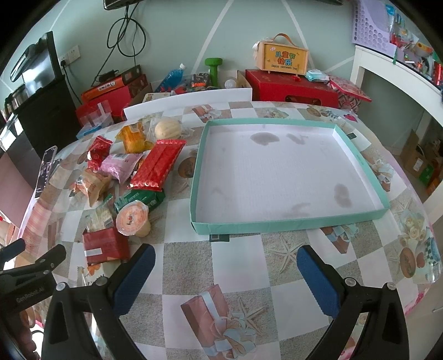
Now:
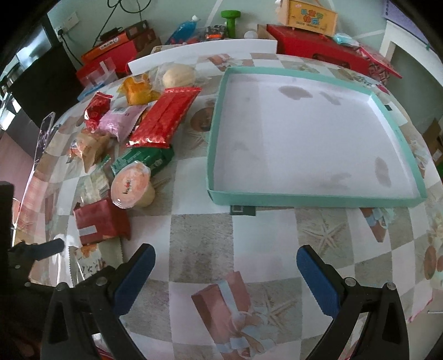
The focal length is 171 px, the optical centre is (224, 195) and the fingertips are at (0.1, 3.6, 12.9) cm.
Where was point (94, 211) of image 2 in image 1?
[101, 237]
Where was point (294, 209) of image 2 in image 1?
[261, 235]
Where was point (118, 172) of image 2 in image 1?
[121, 208]
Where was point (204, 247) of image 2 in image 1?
[190, 267]
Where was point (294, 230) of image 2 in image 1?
[261, 251]
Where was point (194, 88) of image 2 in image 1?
[181, 140]
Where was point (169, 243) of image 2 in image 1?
[163, 265]
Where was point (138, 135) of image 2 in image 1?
[137, 179]
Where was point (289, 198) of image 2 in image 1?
[257, 225]
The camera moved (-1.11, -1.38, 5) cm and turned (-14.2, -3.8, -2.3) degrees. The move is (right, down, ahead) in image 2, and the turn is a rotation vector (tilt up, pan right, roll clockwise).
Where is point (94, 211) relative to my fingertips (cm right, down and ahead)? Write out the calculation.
Match in image 1: (101, 237)
Lens distortion: too large to triangulate
Depth by eye ≈ 13.9 cm
Right of the camera ≈ -13.5 cm
Down from the camera ≈ 1.7 cm
Offset = (right, down, depth) - fingertips = (-13.5, 1.7, 13.9) - (0.1, 3.6, 12.9) = (-13.6, -1.9, 1.0) cm
Is that point where the fingertips would close? no
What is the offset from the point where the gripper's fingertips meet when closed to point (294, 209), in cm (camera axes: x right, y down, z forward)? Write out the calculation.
Match in image 1: (261, 235)
Lens distortion: too large to triangulate
Depth by eye ≈ 15.9 cm
Right of the camera ≈ 7.0 cm
Down from the camera ≈ 1.4 cm
Offset = (right, down, depth) - fingertips = (7.0, 1.4, 15.9) - (0.1, 3.6, 12.9) = (6.9, -2.2, 3.0) cm
Is that point where the fingertips would close? no
